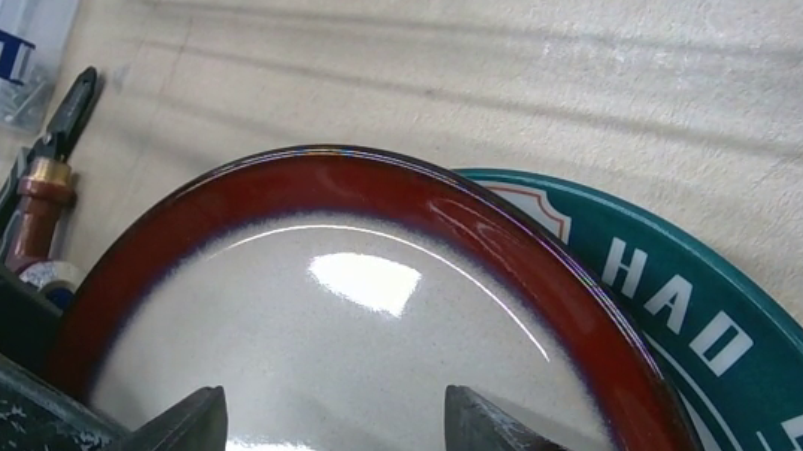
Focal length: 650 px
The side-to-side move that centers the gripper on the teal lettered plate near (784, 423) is 82mm to the right.
